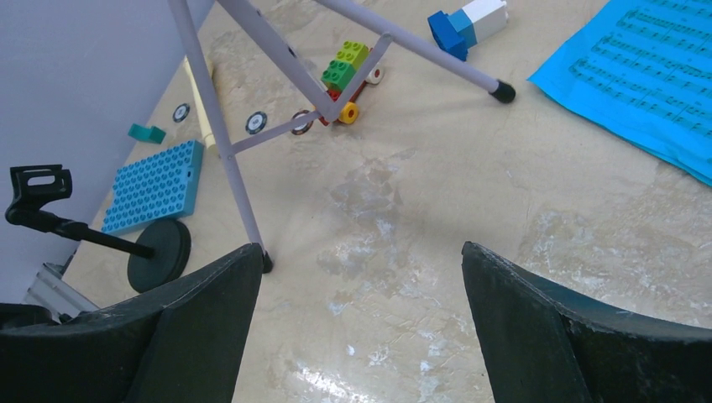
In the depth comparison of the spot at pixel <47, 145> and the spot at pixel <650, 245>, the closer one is the spot at pixel <650, 245>.
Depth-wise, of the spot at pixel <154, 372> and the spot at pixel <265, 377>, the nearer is the spot at pixel <154, 372>.
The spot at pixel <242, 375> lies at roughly 40.8 cm from the camera.
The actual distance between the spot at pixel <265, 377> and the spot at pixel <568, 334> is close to 38.9 cm.
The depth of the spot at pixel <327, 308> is 39.3 cm.
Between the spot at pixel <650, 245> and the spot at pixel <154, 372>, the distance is 34.9 cm.
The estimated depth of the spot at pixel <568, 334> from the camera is 7.2 cm.
